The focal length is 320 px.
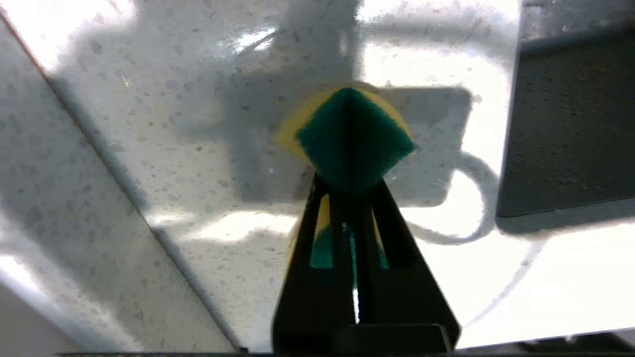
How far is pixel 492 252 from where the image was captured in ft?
0.546

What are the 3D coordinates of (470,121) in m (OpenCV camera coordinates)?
(0.061, -0.025, 0.127)

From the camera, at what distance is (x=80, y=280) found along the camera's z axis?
0.367 ft

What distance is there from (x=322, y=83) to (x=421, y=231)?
88 millimetres

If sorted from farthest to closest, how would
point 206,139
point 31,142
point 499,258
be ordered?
point 499,258
point 206,139
point 31,142

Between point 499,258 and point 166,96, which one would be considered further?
point 499,258

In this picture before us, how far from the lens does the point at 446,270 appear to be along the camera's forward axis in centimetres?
17.2

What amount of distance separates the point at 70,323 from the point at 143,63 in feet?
0.320

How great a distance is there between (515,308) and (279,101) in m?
0.182

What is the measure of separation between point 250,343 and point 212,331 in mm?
34

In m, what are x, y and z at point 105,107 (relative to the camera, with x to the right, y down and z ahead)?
(-0.078, -0.028, 0.119)

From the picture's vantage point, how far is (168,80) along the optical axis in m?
0.116

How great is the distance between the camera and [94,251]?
0.118 metres

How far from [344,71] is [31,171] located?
4.19 inches

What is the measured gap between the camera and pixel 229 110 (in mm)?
124

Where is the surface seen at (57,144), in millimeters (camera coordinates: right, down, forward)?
(-89, -13, 110)

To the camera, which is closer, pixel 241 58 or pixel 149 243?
pixel 241 58

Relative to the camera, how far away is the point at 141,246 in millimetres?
142

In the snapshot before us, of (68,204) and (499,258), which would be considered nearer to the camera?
(68,204)

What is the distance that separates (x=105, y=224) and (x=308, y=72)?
0.097 m

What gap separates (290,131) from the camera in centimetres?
12.8

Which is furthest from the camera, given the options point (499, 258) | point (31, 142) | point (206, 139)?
point (499, 258)

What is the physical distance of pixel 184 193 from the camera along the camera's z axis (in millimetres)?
144
